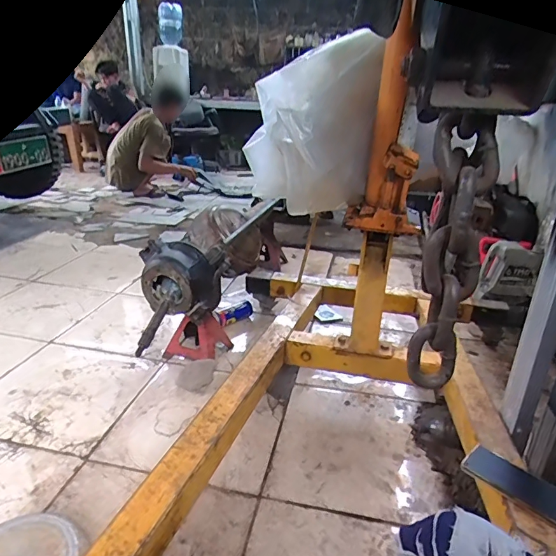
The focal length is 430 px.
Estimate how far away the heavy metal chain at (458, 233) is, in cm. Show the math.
Endpoints: (472, 113), (436, 389)
True size ≈ 18.4 cm
Size in the image = √((472 - 436)² + (389 - 113)²) = 278 px
Distance = focal length × true size / size in the image = 430 × 18.4 / 278 = 28.5 cm
